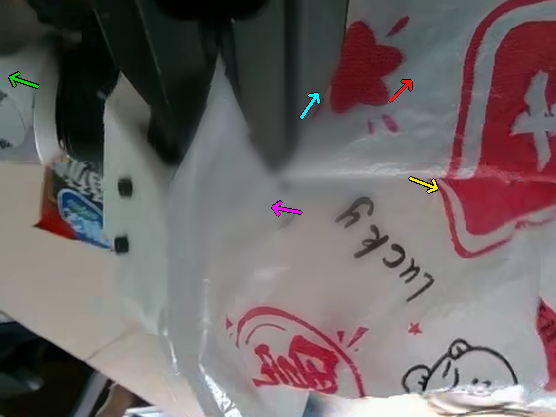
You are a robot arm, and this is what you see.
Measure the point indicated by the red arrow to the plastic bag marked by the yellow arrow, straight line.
3.3 cm
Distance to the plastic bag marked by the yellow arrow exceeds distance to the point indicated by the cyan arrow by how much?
5.5 cm
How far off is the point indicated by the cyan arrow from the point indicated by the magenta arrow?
2.5 cm
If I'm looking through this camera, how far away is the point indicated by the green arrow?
16.9 cm
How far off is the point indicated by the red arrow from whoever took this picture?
10.5 cm
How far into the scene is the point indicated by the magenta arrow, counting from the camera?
8.8 cm
